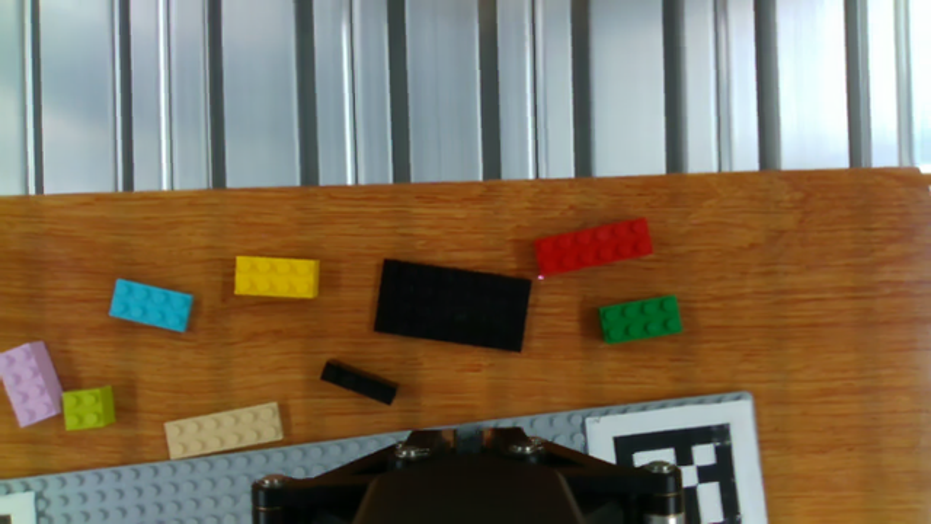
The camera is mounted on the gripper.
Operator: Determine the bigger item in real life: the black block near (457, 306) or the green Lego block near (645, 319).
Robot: the black block
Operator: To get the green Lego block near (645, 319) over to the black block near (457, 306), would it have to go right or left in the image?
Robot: left
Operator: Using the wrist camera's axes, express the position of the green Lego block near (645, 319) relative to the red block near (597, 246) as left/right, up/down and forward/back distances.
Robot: right by 0.8 inches, down by 1.2 inches and forward by 0.0 inches
